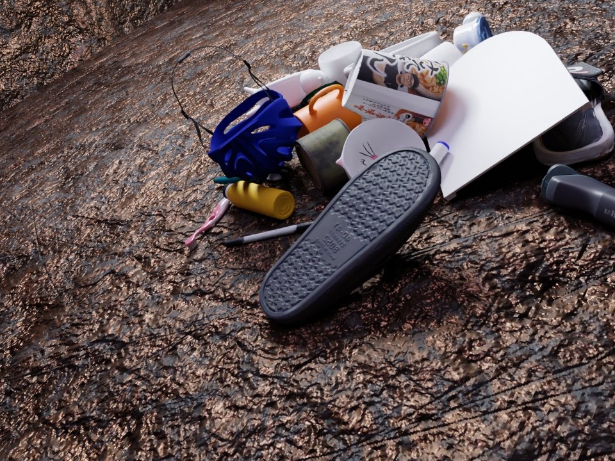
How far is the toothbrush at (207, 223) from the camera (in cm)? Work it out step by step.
Edges: (229, 199), (187, 247)
Physical span across the line of sight ≈ 10.2 cm
Apparent span = √((229 − 187)² + (247 − 199)²) = 64 px
Focal length ≈ 590 px
Distance from the camera = focal length × physical span ÷ apparent span = 590 × 10.2 ÷ 64 = 94.0 cm
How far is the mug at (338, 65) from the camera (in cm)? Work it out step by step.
Edges: (352, 40), (331, 81)
Physical span across the line of sight ≈ 9.3 cm
Apparent span = √((352 − 331)² + (81 − 40)²) = 46 px
Distance from the camera = focal length × physical span ÷ apparent span = 590 × 9.3 ÷ 46 = 119.3 cm
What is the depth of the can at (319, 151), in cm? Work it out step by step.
Edges: (329, 122), (329, 194)
Physical span across the line of sight ≈ 10.8 cm
Apparent span = 194 − 122 = 72 px
Distance from the camera = focal length × physical span ÷ apparent span = 590 × 10.8 ÷ 72 = 88.5 cm
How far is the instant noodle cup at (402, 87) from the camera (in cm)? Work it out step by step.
Edges: (348, 75), (441, 102)
Physical span across the line of sight ≈ 14.2 cm
Apparent span = √((441 − 348)² + (102 − 75)²) = 97 px
Distance from the camera = focal length × physical span ÷ apparent span = 590 × 14.2 ÷ 97 = 86.4 cm
